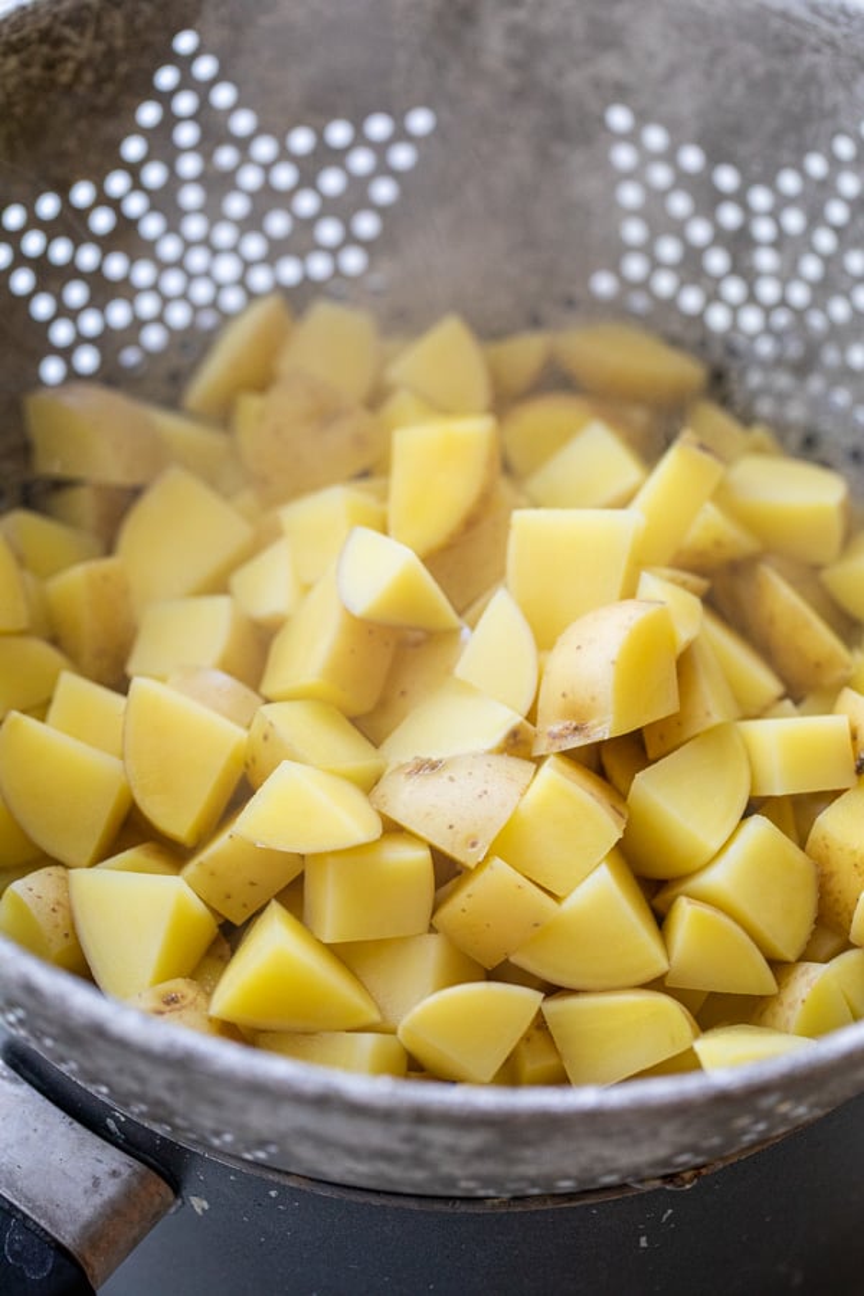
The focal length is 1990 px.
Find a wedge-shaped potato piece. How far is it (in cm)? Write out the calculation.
Location: (179, 759)
Edge pixels: (154, 680), (203, 837)
Apparent size = sqrt((203 - 154)**2 + (837 - 680)**2) = 164 px
Physical size ~ 3.6 cm
Distance from the camera = focal length * physical size / apparent size = 1990 * 3.6 / 164 = 43.7 cm
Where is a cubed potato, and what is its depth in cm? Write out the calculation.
Location: (290, 981)
Edge pixels: (231, 961), (379, 1014)
Apparent size = sqrt((379 - 231)**2 + (1014 - 961)**2) = 157 px
Physical size ~ 3.1 cm
Distance from the camera = focal length * physical size / apparent size = 1990 * 3.1 / 157 = 39.3 cm
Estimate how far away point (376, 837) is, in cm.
40.7
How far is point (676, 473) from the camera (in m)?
0.479
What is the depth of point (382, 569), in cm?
44.7
